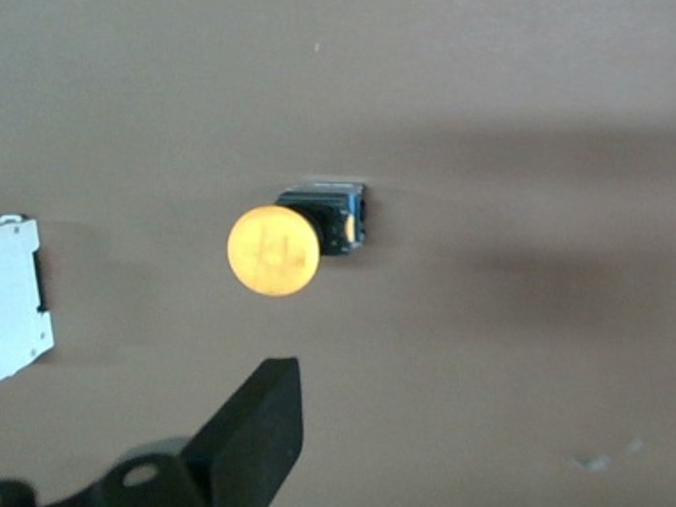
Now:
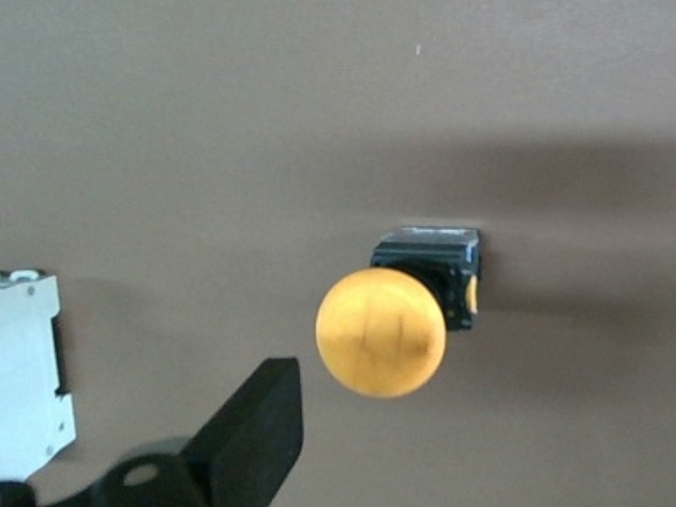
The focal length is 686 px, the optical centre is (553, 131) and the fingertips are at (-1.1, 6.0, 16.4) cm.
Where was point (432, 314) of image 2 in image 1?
[309, 237]
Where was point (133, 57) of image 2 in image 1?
[95, 49]
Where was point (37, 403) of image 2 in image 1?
[24, 316]
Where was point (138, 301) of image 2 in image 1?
[101, 239]
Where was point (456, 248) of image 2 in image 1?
[340, 195]
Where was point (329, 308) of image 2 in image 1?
[236, 233]
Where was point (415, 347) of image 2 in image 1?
[296, 259]
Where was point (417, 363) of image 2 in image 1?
[297, 271]
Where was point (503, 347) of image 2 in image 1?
[383, 271]
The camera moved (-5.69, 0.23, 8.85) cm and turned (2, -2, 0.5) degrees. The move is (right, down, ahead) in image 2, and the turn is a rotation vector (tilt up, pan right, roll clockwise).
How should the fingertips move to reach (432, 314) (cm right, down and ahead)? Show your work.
Match in image 1: (309, 237)
Lens distortion: small
Without the rotation = (309, 237) rotated by (-2, 2, -0.5) degrees = (335, 262)
Shift in x = 335 - 432 = -97 px
Pixels from centre = 335 - 553 = -218 px
Depth = (focal length · move right - pixels from centre · move ahead) / shift = (686 · (-5.69) - (-218) · 8.85) / (-97) = (-3903.34 - (-1929.3)) / (-97) = -1974.04 / (-97) = 20.4 cm
Right of the camera = (x - centre x) · depth / focal length = (432 - 553) · 20.4 / 686 = -3.6 cm
Down from the camera = (y - centre y) · depth / focal length = (314 - 131) · 20.4 / 686 = 5.4 cm
From the fingertips = (right, down, depth) - fingertips = (-3.6, 5.4, 20.4) - (-1.1, 6.0, 16.4) = (-2.5, -0.6, 4.0) cm
Would closing now pinch that exact spot? no
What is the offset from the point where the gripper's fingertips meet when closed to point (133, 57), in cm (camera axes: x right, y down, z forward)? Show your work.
Match in image 1: (95, 49)
Lens distortion: small
Without the rotation = (95, 49) rotated by (-2, 2, -0.5) degrees = (130, 79)
Shift in y = 79 - 57 = 22 px
Pixels from centre = 79 - 131 = -52 px
Depth = (focal length · move down - pixels from centre · move ahead) / shift = (686 · 0.23 - (-52) · 8.85) / 22 = (157.78 - (-460.2)) / 22 = 617.98 / 22 = 28.1 cm
Right of the camera ≈ -17.4 cm
Down from the camera ≈ -3.1 cm
From the fingertips = (right, down, depth) - fingertips = (-17.4, -3.1, 28.1) - (-1.1, 6.0, 16.4) = (-16.3, -9.1, 11.7) cm
Would closing now pinch that exact spot? no
